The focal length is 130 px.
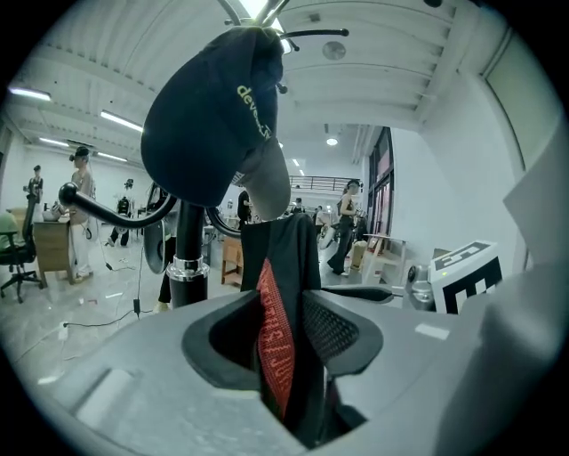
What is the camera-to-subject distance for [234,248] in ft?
5.625

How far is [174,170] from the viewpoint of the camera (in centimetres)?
8.6

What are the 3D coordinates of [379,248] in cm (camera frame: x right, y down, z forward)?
(120.0, 30.5, 146.4)

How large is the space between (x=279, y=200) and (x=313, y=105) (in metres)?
2.292

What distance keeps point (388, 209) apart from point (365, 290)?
146.72 inches

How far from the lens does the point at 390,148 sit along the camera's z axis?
265.5cm

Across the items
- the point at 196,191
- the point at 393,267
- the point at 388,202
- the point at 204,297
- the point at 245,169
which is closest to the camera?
the point at 196,191

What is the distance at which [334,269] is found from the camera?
2301 mm

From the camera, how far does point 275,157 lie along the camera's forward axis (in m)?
0.190

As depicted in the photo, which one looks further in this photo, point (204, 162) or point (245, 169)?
point (245, 169)

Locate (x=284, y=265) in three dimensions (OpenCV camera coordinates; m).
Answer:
(0.000, 0.036, 0.115)

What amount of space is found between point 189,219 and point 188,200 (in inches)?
1.49

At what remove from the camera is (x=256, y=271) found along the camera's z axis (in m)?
0.127

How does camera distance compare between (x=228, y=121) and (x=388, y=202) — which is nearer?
(x=228, y=121)

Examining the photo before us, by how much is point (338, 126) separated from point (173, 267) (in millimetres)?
5792

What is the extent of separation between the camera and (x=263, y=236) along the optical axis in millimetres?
130

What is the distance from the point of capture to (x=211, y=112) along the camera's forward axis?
0.252 feet

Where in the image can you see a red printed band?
(274, 330)
